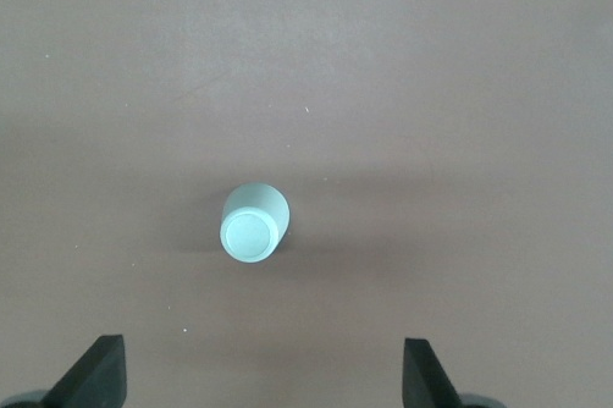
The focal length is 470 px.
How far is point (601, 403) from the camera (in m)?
0.58
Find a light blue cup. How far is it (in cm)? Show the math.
Position in the image: (255, 215)
Edges: (223, 212), (284, 232)
Span in pixels = √((284 − 223)² + (232 − 212)²) = 64 px
True span ≈ 6.3 cm
Depth = focal length × true span ÷ span in pixels = 470 × 6.3 ÷ 64 = 46.3 cm
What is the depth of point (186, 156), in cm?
52.9
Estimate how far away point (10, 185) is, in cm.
53.4
